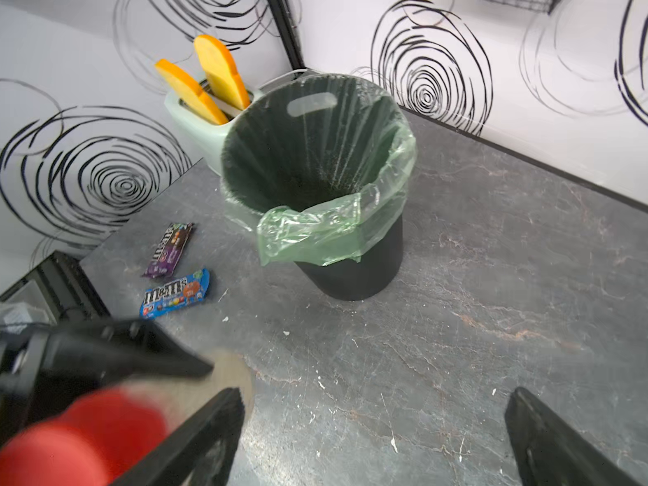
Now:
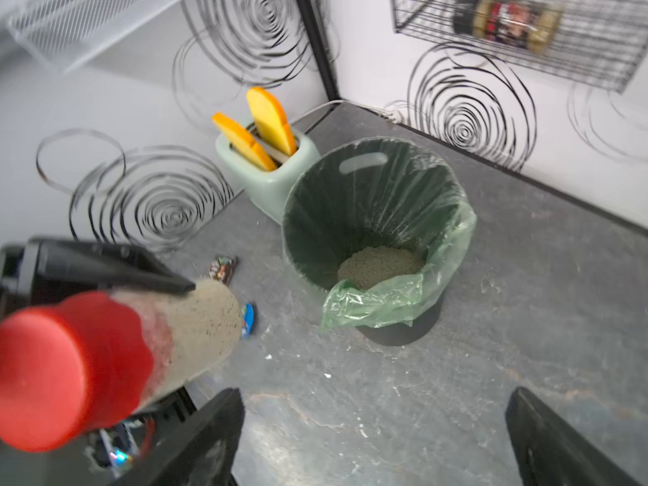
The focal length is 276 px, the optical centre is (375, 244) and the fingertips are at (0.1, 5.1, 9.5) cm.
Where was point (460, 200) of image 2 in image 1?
[400, 124]
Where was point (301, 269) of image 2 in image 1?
[245, 206]
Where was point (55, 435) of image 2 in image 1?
out of view
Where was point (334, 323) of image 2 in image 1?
[272, 250]
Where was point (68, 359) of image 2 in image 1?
out of view
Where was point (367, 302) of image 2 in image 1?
[303, 221]
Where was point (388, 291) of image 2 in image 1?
[325, 210]
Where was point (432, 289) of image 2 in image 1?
[370, 209]
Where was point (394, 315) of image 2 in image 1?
[339, 246]
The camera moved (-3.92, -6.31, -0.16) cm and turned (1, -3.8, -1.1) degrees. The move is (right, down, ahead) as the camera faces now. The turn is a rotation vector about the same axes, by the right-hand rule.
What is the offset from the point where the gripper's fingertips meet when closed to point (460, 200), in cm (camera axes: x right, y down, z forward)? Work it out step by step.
In image 1: (400, 124)
Lens distortion: small, but non-square pixels can throw off triangulation
Estimated depth ~ 27.0 cm
Right of the camera ~ 8.4 cm
Down from the camera ~ -4.0 cm
Offset = (right, down, depth) - fingertips = (8.4, -4.0, 27.0) - (0.1, 5.1, 9.5) = (8.3, -9.1, 17.5) cm
Between the fingers? no
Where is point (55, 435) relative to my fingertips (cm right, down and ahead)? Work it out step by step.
In image 1: out of view, so can't triangulate
Estimated depth ~ 12.1 cm
Right of the camera ~ -14.0 cm
Down from the camera ~ 7.8 cm
Offset = (right, down, depth) - fingertips = (-14.0, 7.8, 12.1) - (0.1, 5.1, 9.5) = (-14.1, 2.7, 2.6) cm
Between the fingers? no
